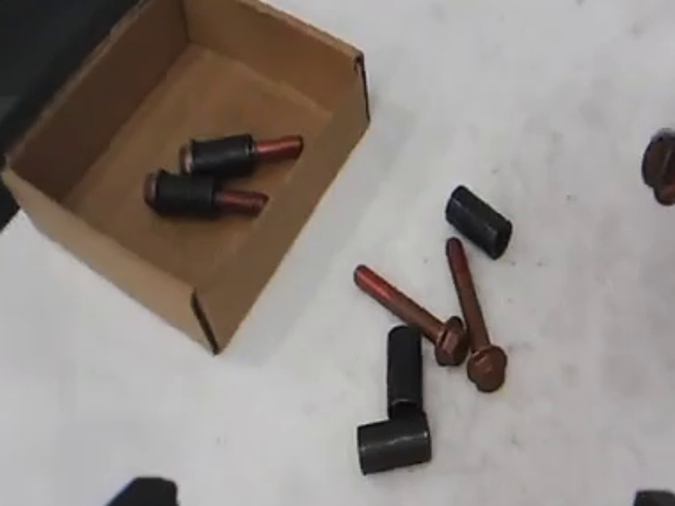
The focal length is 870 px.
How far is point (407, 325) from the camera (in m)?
0.391
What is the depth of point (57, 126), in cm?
45.1
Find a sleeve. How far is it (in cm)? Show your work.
Location: (478, 224)
Edge pixels: (448, 199), (507, 245)
Span in pixels = √((507 - 448)² + (245 - 199)²) = 75 px
Actual span ≈ 3.5 cm
Distance = focal length × actual span / span in pixels = 870 × 3.5 / 75 = 40.6 cm
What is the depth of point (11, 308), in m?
0.439
